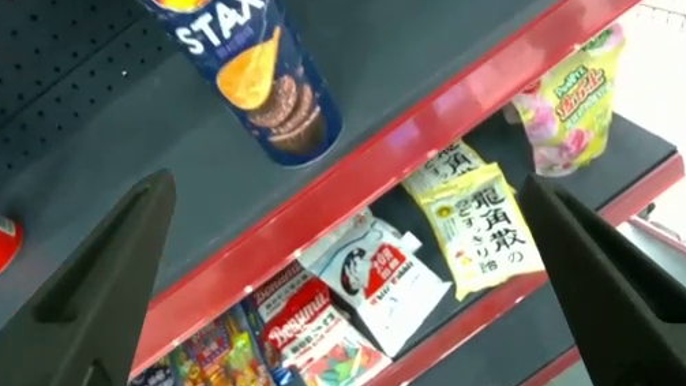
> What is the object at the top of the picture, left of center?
A dark blue Stax canister
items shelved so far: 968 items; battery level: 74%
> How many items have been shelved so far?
968 items
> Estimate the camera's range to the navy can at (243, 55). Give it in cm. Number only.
25.0
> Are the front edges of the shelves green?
No, they are red.
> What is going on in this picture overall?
A gripper with two dark jaws is facing store-style shelves with red front edges, seen at a tilt. A dark blue canister stands on the upper shelf, and colorful bags of snacks or sweets are lined up on the shelf below.
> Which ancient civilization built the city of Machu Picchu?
The Inca civilization built Machu Picchu.
